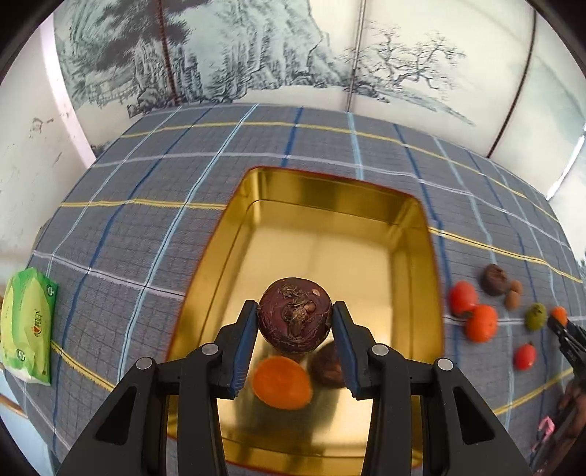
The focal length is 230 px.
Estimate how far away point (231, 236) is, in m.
0.20
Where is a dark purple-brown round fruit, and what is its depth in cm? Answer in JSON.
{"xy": [295, 315], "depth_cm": 10.4}
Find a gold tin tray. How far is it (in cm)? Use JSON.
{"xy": [414, 219], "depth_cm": 20.2}
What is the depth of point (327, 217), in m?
0.24
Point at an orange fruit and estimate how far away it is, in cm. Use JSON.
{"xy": [283, 383], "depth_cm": 12.0}
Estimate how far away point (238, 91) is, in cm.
48.5
